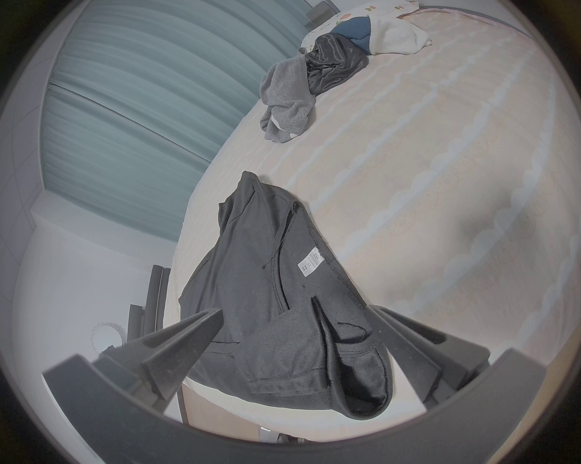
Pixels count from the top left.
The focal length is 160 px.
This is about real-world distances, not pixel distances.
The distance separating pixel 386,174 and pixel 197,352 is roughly 21.1 cm.
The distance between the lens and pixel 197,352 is 6.1 cm.
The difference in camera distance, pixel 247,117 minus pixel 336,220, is 67.1 cm.
